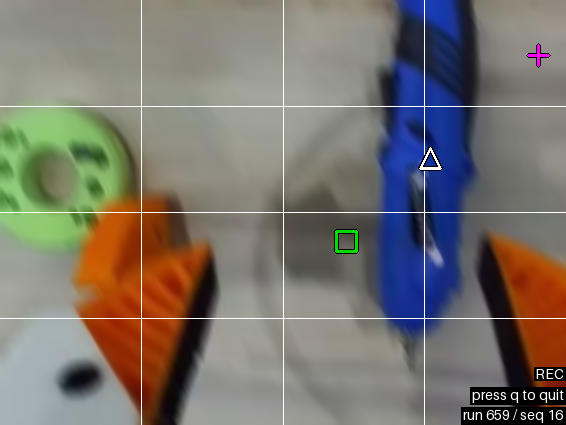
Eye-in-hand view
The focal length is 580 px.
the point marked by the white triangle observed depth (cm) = 31
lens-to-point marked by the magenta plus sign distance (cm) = 33
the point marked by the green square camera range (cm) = 36
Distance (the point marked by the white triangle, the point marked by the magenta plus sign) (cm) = 10
